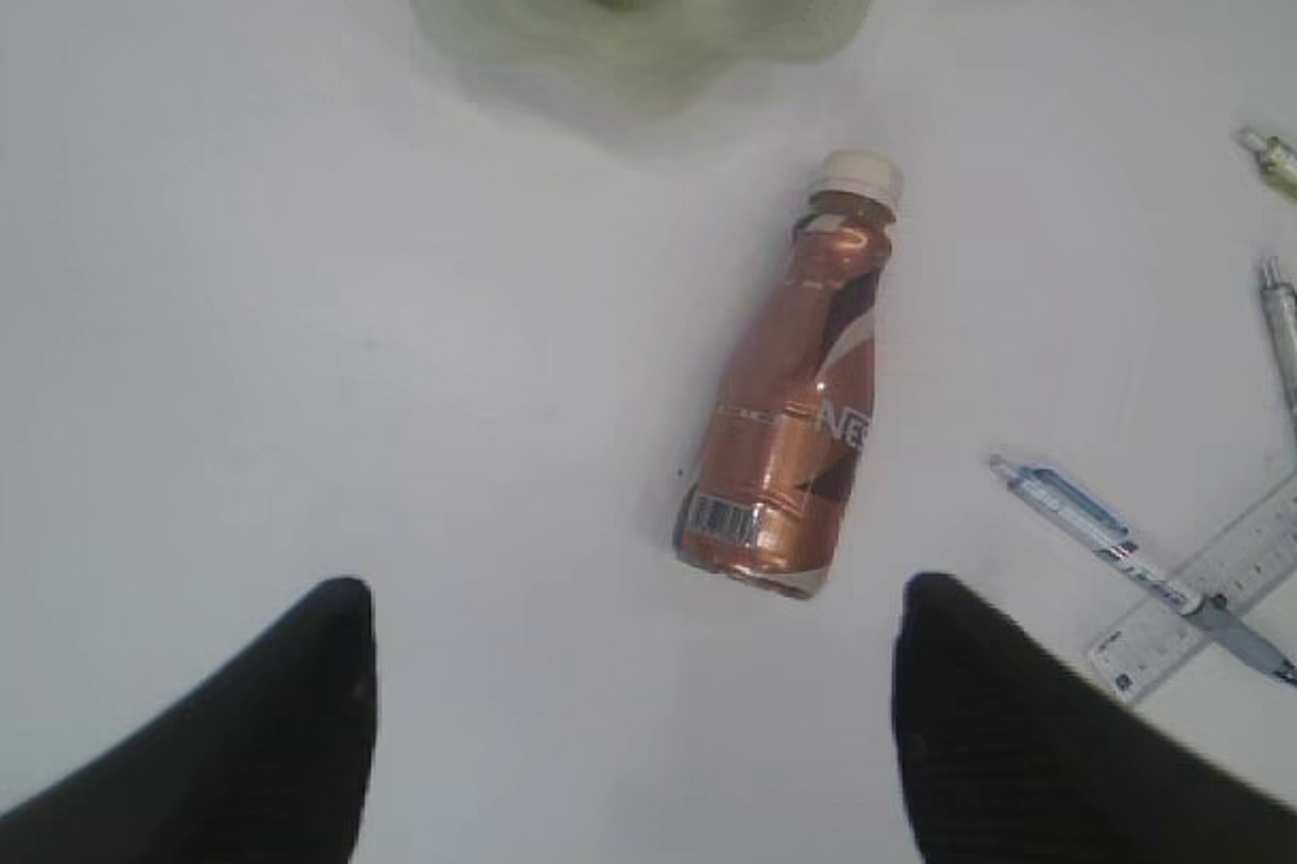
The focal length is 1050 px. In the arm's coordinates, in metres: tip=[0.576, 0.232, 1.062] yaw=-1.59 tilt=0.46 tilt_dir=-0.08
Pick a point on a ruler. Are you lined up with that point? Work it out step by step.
Ruler: at (1246, 560)
Spot straight below the gripper: (599, 526)
Offset right in the image ≈ 0.253 m
Offset up in the image ≈ -0.009 m
Image right, in the arm's axes = (cos(yaw), sin(yaw)) = (cos(-1.59), sin(-1.59)) = (-0.019, -1.000)
Image up, in the arm's axes = (-sin(yaw), cos(yaw)) = (1.000, -0.019)
Move = offset right × image right + offset up × image up = 0.253 × (-0.019, -1.000) + (-0.009) × (1.000, -0.019) = (-0.014, -0.253) m
Target = tip + move = (0.576, 0.232) + (-0.014, -0.253) = (0.562, -0.021) m
Length of the move = √((-0.014)² + (-0.253)²) = 0.253 m
Lined up (within 0.02 m)? 0.253 ≥ 0.02, so no
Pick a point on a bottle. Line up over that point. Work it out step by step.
Bottle: at (764, 506)
Spot straight below the gripper: (599, 526)
Offset right in the image ≈ 0.056 m
Offset up in the image ≈ 0.010 m
Image right, in the arm's axes = (cos(yaw), sin(yaw)) = (cos(-1.59), sin(-1.59)) = (-0.019, -1.000)
Image up, in the arm's axes = (-sin(yaw), cos(yaw)) = (1.000, -0.019)
Move = offset right × image right + offset up × image up = 0.056 × (-0.019, -1.000) + 0.010 × (1.000, -0.019) = (0.009, -0.056) m
Target = tip + move = (0.576, 0.232) + (0.009, -0.056) = (0.585, 0.176) m
Length of the move = √(0.009² + (-0.056)²) = 0.057 m
Lined up to begin with (within 0.02 m)? 0.057 ≥ 0.02, so no
